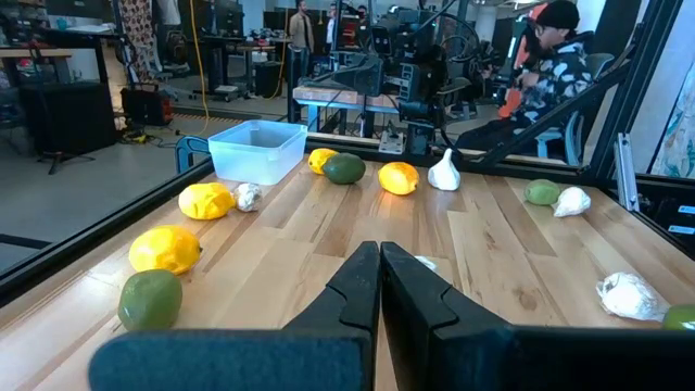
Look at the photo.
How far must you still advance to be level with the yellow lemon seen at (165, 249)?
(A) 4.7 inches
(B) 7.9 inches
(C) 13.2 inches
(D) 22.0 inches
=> (B) 7.9 inches
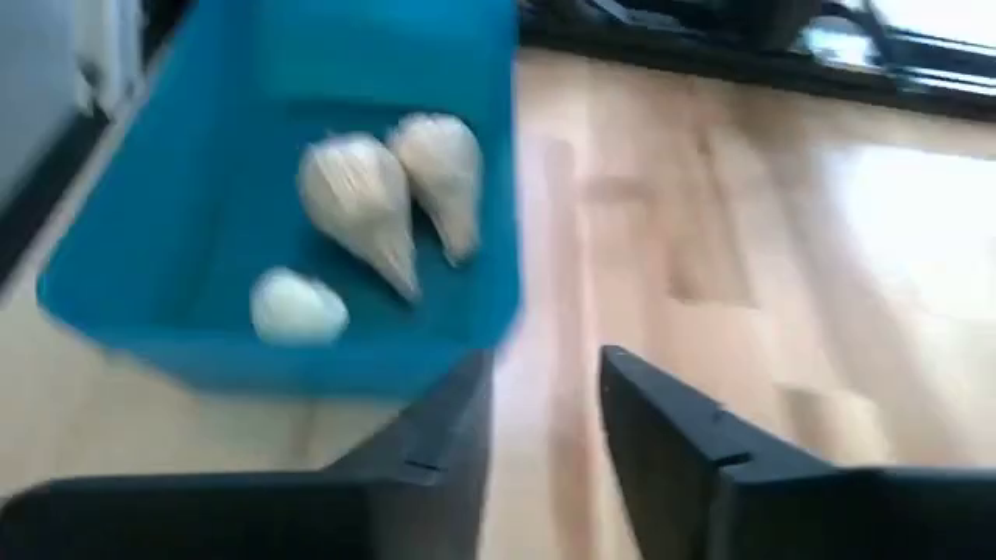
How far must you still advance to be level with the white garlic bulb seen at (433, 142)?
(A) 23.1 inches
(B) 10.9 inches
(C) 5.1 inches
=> (C) 5.1 inches
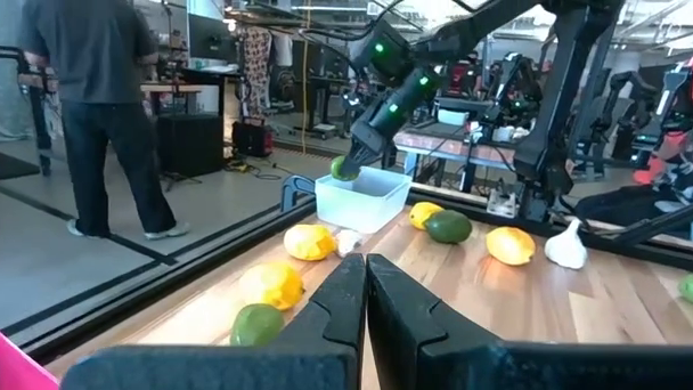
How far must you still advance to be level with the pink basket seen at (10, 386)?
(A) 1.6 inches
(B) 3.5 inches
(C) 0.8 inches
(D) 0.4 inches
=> (B) 3.5 inches
